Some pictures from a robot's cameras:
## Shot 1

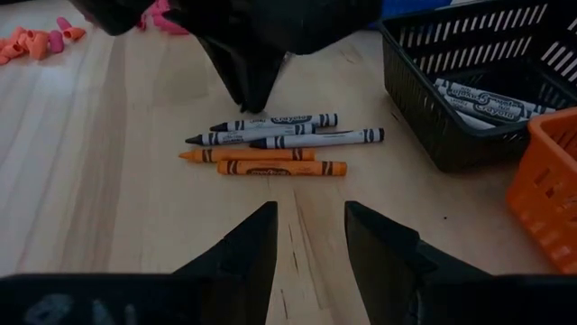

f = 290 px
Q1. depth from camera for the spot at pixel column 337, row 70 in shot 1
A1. 25.2 cm

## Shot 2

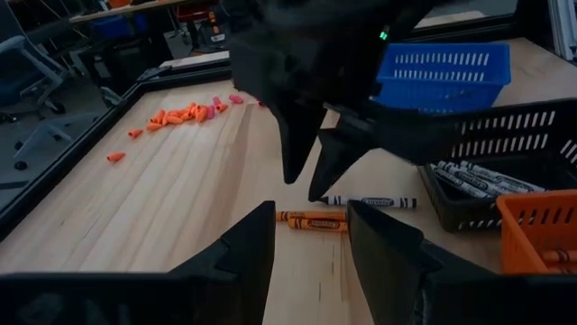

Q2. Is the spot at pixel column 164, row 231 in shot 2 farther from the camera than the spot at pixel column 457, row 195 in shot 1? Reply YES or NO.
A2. YES

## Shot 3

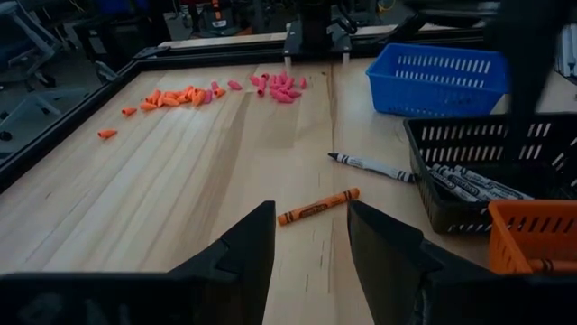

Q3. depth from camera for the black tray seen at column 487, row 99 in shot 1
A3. 20.4 cm

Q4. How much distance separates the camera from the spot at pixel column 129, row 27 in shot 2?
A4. 269.1 cm

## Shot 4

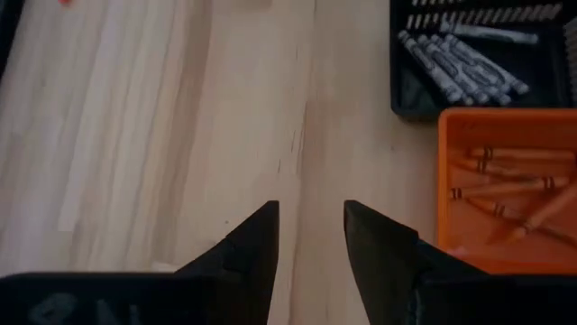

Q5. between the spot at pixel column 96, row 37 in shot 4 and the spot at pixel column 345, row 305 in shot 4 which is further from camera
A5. the spot at pixel column 96, row 37 in shot 4

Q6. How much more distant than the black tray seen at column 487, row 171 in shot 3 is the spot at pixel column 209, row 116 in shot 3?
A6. 14.6 cm

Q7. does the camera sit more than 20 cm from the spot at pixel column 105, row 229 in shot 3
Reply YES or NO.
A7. YES

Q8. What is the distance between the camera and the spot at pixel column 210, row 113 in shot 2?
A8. 47.7 cm

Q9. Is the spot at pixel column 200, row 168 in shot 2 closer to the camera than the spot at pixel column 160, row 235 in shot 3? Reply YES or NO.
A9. NO

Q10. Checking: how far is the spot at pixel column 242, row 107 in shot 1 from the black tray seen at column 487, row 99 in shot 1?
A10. 17.9 cm

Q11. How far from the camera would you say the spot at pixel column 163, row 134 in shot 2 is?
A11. 46.0 cm

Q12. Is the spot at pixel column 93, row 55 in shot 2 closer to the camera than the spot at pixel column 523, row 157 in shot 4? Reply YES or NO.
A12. NO

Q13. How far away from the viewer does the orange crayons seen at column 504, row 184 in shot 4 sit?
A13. 22.8 cm

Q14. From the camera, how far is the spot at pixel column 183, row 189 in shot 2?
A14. 34.9 cm

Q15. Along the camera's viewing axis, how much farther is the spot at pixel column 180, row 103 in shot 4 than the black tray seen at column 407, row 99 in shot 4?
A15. 4.7 cm

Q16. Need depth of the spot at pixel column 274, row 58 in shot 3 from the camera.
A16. 56.0 cm

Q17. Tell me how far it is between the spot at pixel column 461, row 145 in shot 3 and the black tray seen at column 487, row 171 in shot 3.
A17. 3.6 cm

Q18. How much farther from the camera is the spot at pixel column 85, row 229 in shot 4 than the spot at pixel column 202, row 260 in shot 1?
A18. 23.2 cm

